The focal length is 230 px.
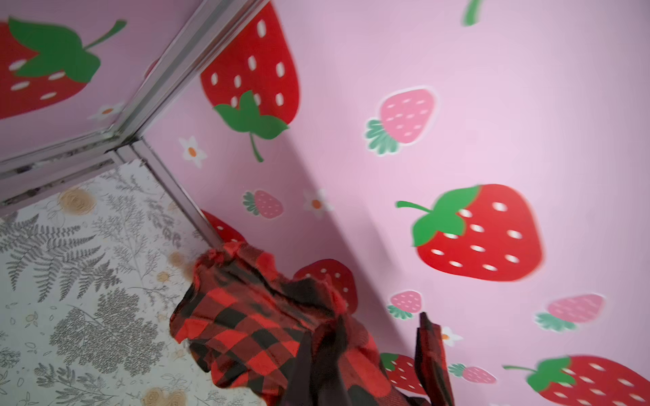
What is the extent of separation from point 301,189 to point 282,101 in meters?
0.14

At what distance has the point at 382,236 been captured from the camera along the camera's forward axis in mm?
398

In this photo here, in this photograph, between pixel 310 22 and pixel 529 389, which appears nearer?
pixel 310 22

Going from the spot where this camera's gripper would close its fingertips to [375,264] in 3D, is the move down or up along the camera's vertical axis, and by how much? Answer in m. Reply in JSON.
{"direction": "down", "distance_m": 0.044}

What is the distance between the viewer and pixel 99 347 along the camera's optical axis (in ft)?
1.12

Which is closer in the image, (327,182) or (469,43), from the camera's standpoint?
(469,43)

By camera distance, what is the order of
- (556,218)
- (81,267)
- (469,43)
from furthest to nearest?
(81,267)
(556,218)
(469,43)

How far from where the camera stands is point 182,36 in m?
0.31

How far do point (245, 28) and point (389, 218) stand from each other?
0.32m

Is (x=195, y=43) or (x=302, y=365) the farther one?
(x=195, y=43)

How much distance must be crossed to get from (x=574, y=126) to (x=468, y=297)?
0.28m

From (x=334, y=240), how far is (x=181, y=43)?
0.38m

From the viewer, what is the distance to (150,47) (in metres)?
0.31

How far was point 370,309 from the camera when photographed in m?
0.52

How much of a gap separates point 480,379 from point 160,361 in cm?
67.4

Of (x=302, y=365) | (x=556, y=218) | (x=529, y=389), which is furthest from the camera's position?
(x=529, y=389)

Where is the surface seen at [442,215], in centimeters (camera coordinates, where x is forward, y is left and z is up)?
(34.2, -19.0, -0.5)

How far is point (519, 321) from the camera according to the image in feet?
1.30

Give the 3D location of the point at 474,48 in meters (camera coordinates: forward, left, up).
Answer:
(0.232, -0.162, 0.157)

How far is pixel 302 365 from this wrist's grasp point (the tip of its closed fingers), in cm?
2.2

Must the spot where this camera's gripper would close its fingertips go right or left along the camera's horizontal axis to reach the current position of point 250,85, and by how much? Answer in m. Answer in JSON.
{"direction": "left", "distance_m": 0.095}

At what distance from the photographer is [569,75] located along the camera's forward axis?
0.22 meters

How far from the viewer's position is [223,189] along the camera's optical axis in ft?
1.53

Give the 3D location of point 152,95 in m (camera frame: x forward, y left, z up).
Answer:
(0.386, 0.279, 0.186)

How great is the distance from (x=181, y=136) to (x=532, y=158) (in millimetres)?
533

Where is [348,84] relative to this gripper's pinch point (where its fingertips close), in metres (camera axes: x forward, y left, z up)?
(0.193, -0.042, 0.202)

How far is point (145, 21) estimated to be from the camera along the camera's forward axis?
272 millimetres
